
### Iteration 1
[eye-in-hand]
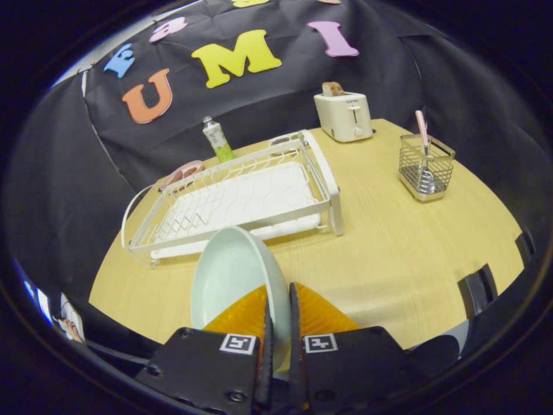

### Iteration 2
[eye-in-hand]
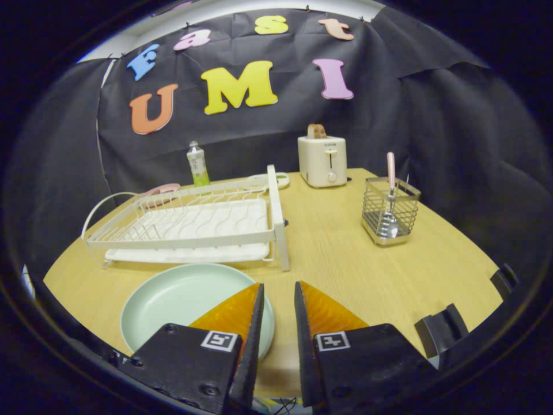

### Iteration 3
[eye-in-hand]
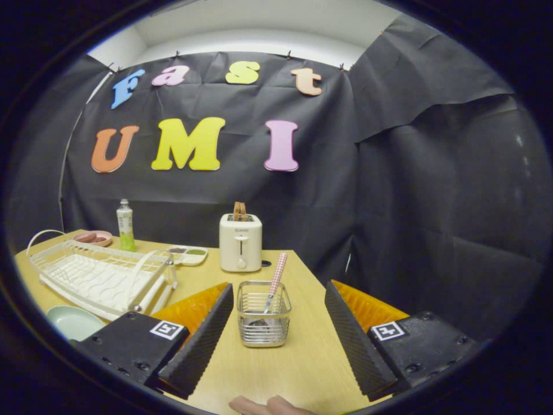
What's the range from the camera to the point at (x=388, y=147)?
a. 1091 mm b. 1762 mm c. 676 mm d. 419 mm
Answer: c
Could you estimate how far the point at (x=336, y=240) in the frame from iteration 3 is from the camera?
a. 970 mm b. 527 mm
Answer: a
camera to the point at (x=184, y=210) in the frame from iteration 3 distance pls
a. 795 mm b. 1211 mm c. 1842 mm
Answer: a
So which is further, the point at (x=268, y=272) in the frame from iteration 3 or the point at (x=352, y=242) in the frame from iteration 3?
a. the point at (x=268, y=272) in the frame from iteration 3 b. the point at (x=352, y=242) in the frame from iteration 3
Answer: b
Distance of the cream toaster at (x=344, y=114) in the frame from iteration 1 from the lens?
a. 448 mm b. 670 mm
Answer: a
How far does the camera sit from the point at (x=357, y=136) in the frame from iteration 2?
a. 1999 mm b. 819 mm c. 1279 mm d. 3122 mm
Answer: b
